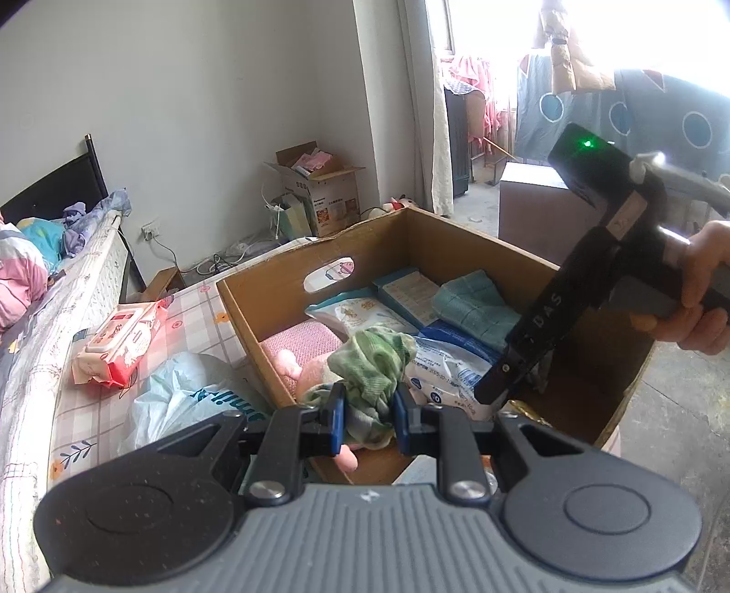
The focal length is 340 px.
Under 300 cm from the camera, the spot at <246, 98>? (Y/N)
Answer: Y
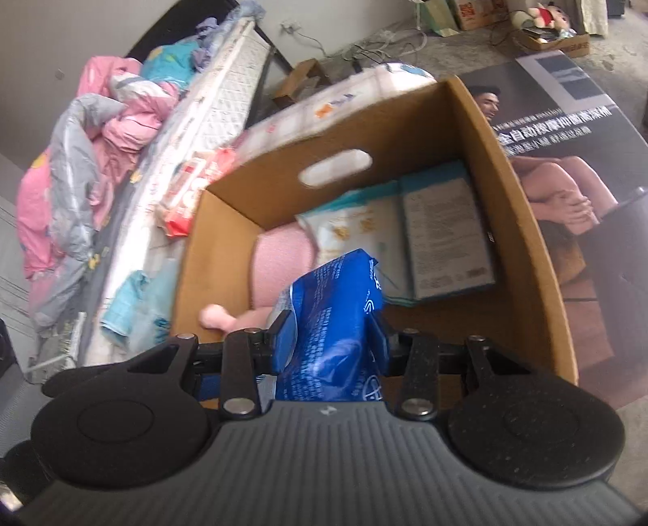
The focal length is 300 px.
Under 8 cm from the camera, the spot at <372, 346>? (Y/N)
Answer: N
